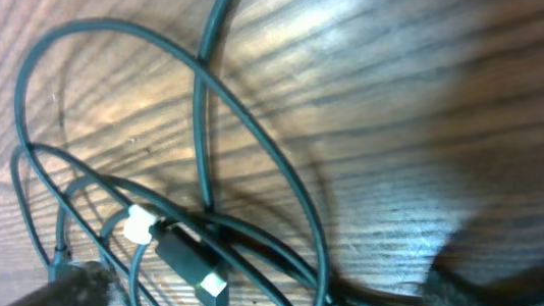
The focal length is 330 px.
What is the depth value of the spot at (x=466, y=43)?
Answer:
Approx. 7.0 cm
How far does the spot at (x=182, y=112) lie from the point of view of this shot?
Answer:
Approx. 11.4 cm
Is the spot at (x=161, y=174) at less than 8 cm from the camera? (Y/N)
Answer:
N
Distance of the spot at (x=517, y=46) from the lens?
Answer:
Approx. 6.6 cm
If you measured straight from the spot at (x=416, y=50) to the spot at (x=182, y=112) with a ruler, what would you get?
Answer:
Approx. 7.5 cm
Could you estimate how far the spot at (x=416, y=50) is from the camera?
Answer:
Approx. 7.5 cm
